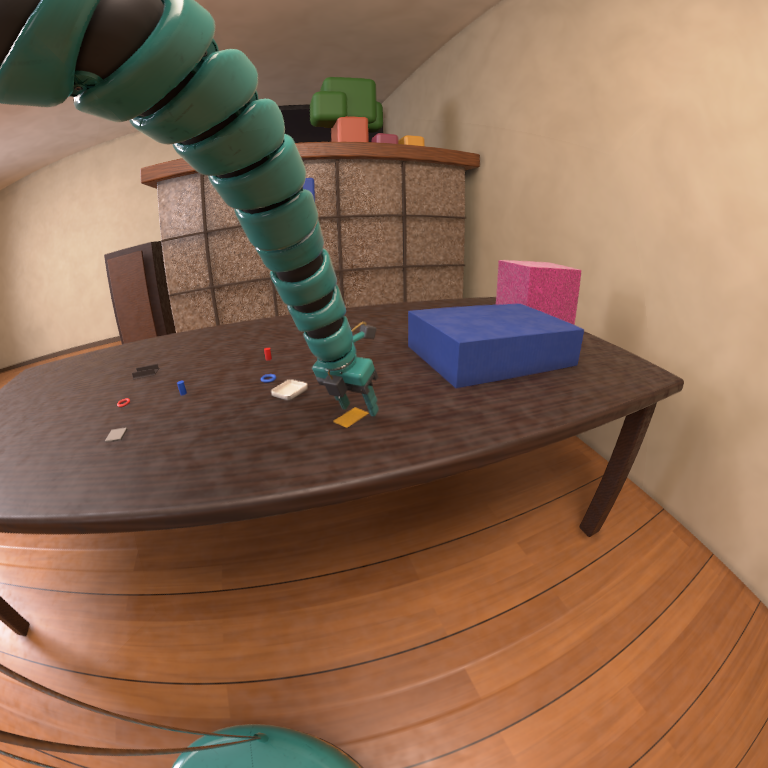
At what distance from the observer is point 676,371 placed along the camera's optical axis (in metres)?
1.156

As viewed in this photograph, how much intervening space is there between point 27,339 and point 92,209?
2582 millimetres

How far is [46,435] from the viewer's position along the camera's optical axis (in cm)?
60.2

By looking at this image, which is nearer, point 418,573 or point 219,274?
point 418,573

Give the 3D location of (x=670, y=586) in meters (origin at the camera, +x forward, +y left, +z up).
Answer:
(0.859, -1.187, -0.839)

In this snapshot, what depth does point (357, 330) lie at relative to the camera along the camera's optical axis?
126.2 centimetres

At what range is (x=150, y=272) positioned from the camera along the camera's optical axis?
3.248 m

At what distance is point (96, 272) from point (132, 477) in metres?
5.326

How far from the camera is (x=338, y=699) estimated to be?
697 millimetres

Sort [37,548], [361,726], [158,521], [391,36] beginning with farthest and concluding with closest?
1. [391,36]
2. [37,548]
3. [361,726]
4. [158,521]

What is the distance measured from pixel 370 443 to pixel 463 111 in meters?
3.029

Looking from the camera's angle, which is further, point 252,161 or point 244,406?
point 244,406

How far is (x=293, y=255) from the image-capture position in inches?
14.75

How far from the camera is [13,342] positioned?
10.915 ft

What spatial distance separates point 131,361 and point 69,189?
16.566 feet

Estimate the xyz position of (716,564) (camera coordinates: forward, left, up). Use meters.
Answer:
(0.850, -1.538, -0.835)

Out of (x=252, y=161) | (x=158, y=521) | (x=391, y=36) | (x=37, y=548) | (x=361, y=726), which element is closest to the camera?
(x=252, y=161)

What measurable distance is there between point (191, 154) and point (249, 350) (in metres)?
0.956

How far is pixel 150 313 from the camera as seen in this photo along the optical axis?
10.980 feet

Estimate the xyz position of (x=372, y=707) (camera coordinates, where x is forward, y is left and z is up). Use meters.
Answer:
(0.675, 0.034, -0.958)

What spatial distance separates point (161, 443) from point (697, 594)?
1.947 metres

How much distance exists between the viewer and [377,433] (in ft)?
2.149
